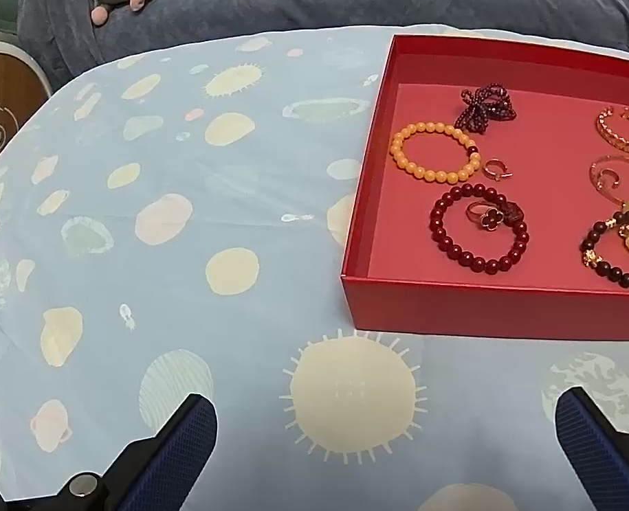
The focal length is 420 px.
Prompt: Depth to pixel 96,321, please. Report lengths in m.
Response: 0.250 metres.

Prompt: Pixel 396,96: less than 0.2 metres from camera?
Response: No.

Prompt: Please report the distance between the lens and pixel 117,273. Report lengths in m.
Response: 0.270 metres.

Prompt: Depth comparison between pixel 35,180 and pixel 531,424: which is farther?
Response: Pixel 35,180.

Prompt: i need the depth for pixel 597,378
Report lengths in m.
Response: 0.168 metres.

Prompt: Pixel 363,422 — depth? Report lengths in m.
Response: 0.184 metres.

